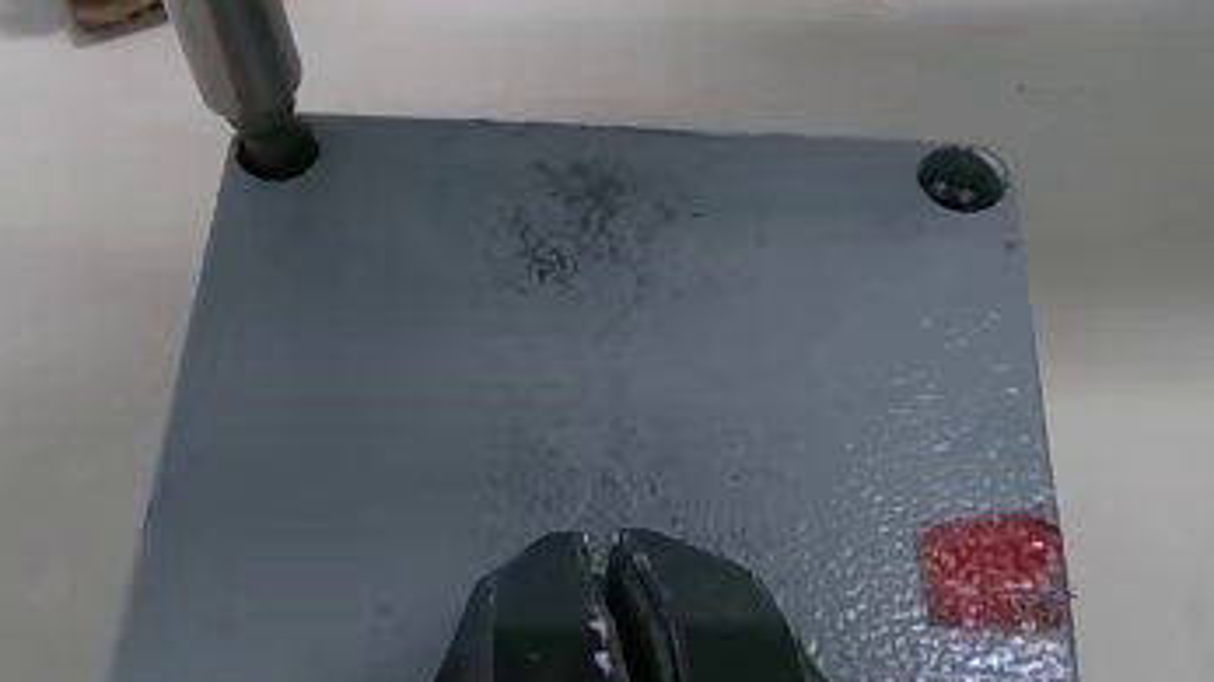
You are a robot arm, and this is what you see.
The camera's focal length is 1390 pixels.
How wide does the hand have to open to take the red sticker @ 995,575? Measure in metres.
Something like 0.011 metres.

